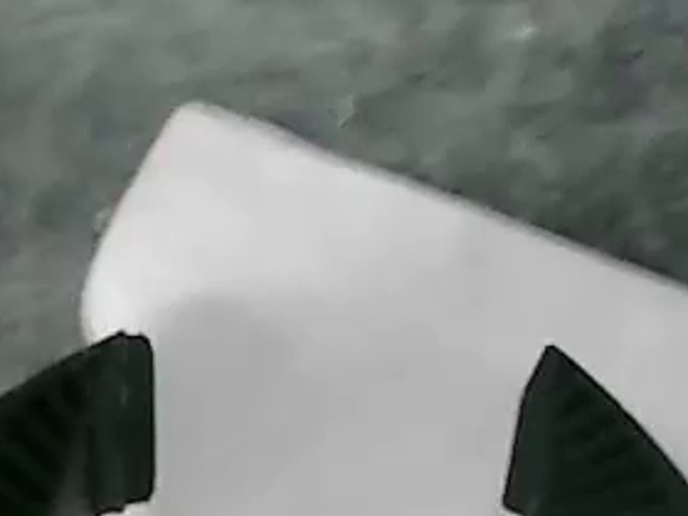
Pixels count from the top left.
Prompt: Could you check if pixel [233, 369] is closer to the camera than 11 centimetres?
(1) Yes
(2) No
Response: 2

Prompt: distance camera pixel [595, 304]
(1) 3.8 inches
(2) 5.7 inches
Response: 2

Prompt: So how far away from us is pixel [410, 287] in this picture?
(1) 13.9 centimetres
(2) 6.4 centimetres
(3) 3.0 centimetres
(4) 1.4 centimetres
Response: 1

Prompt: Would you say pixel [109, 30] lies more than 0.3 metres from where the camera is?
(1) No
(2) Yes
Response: 1

